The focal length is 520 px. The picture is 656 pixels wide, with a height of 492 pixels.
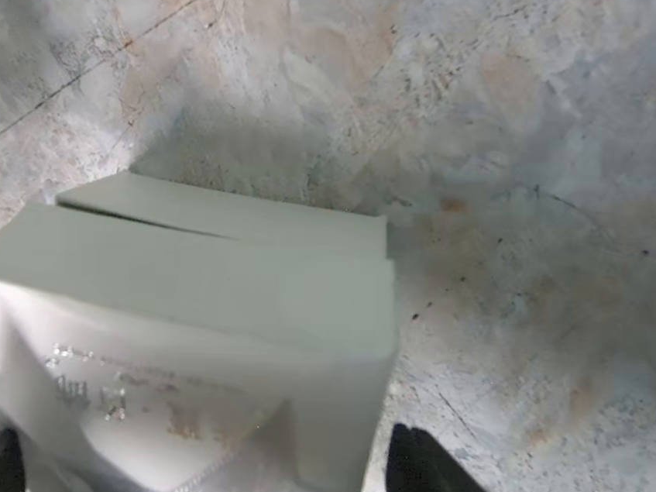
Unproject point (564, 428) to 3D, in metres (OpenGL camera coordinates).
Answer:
(0.051, -0.038, -0.146)

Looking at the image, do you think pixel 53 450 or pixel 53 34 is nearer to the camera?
pixel 53 450

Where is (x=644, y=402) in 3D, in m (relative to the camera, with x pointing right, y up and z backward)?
(0.066, -0.030, -0.143)

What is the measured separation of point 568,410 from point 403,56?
3.35 inches

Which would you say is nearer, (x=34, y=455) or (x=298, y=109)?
(x=34, y=455)

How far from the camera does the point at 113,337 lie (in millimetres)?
81

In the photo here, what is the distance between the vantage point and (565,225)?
0.134 m

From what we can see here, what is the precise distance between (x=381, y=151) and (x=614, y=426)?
7.7 cm

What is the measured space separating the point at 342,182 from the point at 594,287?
0.189 feet

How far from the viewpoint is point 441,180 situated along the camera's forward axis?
0.133 metres

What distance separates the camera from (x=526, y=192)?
0.132 metres

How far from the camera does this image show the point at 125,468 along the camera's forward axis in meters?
0.090

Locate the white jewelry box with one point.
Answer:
[184,266]

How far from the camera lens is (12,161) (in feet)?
0.458

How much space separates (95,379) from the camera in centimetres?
8.4

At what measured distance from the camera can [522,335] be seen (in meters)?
0.141

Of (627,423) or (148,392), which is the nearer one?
(148,392)

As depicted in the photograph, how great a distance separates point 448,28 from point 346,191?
0.042 metres
